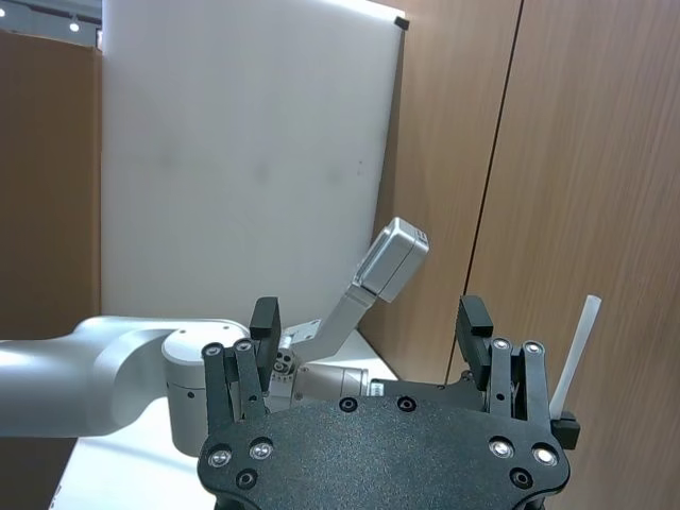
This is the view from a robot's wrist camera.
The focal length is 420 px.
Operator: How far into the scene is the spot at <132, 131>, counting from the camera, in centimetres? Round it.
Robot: 73 centimetres
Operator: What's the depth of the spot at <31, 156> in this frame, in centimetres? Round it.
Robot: 67 centimetres
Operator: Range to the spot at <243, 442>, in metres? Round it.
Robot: 0.11 metres
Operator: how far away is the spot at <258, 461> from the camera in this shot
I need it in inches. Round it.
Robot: 4 inches
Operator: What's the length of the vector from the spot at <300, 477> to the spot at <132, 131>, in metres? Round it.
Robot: 0.78 metres
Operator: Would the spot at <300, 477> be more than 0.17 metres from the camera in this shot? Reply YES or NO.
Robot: NO
